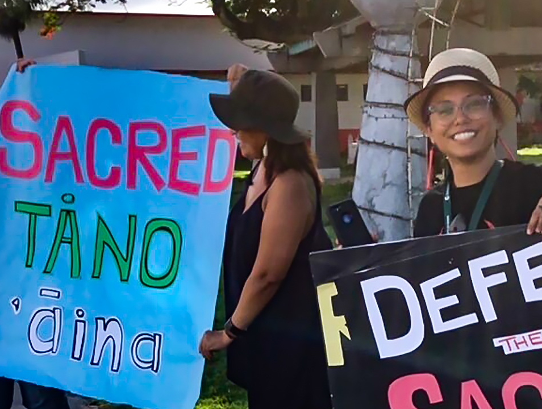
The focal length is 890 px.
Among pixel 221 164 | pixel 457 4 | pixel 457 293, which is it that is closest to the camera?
pixel 457 293

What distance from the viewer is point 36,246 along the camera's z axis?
138 inches

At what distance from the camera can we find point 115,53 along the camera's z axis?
27621mm

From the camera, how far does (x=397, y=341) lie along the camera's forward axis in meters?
2.34

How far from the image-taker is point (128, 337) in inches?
131

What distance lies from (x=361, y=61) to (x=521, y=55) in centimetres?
343

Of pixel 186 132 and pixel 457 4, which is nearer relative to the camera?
pixel 186 132

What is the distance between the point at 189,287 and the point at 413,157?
146 inches

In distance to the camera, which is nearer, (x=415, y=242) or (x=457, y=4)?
(x=415, y=242)

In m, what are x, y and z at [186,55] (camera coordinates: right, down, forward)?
(-2.69, -4.73, 28.45)

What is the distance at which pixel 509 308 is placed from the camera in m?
2.28

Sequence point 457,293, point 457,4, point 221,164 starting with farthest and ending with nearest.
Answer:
point 457,4, point 221,164, point 457,293

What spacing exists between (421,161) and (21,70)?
3.80m

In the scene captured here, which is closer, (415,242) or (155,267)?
(415,242)

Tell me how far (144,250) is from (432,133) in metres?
1.31

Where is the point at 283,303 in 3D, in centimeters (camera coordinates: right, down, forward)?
(4, 34, 305)

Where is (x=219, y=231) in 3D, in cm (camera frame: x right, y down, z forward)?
(-18, 10, 316)

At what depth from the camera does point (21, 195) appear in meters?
3.50

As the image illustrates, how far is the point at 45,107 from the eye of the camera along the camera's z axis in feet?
11.6

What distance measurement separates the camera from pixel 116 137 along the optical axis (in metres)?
3.41

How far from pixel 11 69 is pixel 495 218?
2.15m

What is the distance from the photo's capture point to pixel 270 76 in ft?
9.93

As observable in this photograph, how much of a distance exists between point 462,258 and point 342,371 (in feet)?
1.43
